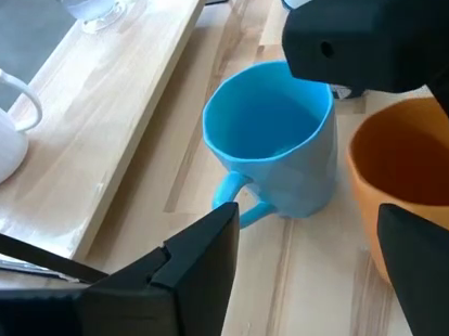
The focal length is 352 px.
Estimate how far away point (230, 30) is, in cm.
45.7
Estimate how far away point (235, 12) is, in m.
0.478
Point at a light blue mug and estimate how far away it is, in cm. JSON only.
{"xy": [269, 137], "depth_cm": 29.9}
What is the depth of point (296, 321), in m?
0.242
